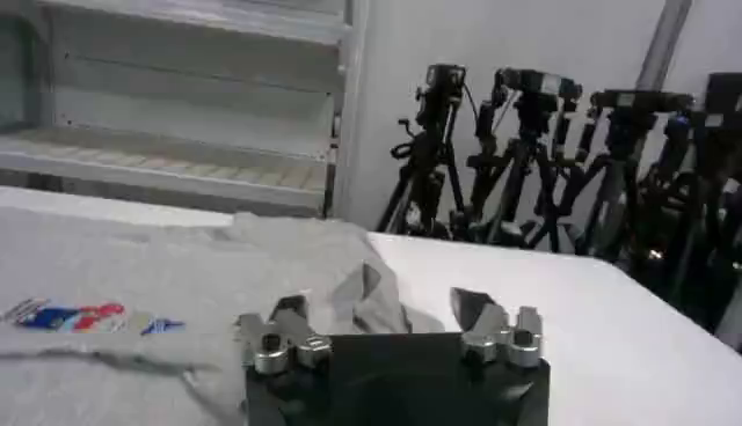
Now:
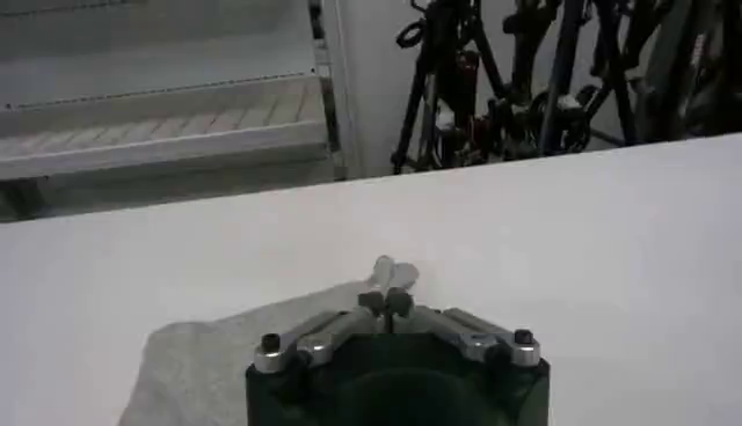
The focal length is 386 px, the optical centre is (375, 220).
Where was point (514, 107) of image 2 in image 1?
[468, 220]
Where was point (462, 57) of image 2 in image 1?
[431, 174]
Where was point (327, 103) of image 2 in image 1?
[328, 184]
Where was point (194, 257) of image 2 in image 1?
[230, 242]
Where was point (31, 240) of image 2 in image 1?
[120, 211]
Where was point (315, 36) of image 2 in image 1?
[333, 135]
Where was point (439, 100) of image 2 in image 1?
[412, 202]
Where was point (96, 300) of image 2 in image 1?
[169, 248]
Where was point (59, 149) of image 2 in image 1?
[111, 164]
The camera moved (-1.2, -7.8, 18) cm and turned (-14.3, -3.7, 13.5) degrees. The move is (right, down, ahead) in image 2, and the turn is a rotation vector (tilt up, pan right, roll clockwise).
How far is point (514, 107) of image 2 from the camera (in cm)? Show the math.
In image 1: (468, 220)
Lens distortion: small
Without the rotation = (468, 220) rotated by (14.3, 3.7, -13.5) degrees = (484, 95)
Parallax in x = 484 - 514 = -30 px
Pixels from centre = 484 - 375 = 109 px
Depth = (focal length * move right - pixels from centre * move ahead) / parallax = (386 * (-1.2) - 109 * 18) / (-30) = (-463.2 - 1962) / (-30) = -2425.2 / (-30) = 80.8 cm
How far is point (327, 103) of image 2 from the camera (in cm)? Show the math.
In image 1: (328, 184)
Lens distortion: small
Without the rotation = (328, 184) rotated by (14.3, 3.7, -13.5) degrees = (332, 94)
Parallax in y = 94 - 103 = -9 px, too small to triangulate
Depth by eye: about 56.8 cm
